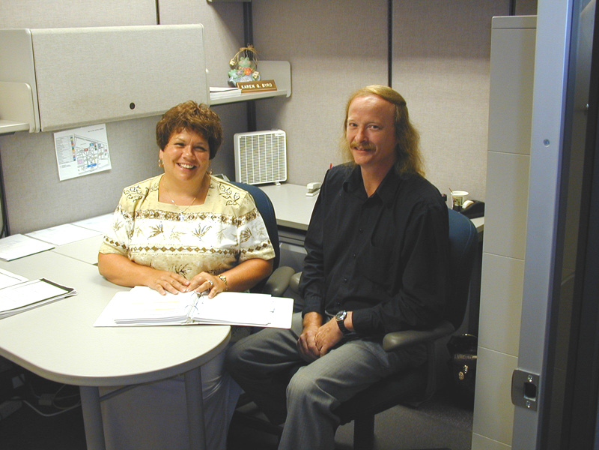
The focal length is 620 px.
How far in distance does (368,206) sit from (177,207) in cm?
57

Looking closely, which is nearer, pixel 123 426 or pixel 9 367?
pixel 123 426

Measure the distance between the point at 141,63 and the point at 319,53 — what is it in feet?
2.94

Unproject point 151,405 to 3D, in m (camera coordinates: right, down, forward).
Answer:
(-0.41, 0.50, 1.74)

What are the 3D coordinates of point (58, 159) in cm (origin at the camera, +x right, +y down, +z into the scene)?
(-89, -24, 229)

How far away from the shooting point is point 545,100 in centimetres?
76

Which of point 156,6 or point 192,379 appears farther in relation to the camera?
point 156,6

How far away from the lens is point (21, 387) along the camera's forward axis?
2.36 metres

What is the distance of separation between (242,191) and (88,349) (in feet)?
2.29

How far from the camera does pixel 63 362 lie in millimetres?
1352

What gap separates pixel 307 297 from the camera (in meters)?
1.88

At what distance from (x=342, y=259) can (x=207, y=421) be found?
24.2 inches

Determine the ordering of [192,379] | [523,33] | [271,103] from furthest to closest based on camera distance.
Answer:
[271,103], [192,379], [523,33]

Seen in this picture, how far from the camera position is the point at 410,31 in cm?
247

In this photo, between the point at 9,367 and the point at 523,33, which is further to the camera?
the point at 9,367

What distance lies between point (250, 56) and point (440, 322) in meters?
1.80

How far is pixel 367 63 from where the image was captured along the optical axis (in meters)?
2.63

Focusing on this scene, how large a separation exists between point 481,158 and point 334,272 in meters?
0.91

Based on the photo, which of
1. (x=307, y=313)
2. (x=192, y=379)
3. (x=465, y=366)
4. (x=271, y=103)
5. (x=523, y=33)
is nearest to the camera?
(x=523, y=33)

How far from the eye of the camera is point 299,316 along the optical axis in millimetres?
1908

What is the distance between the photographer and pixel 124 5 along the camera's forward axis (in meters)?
2.42

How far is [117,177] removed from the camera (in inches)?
99.0

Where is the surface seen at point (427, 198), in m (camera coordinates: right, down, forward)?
(0.34, -0.07, 1.67)
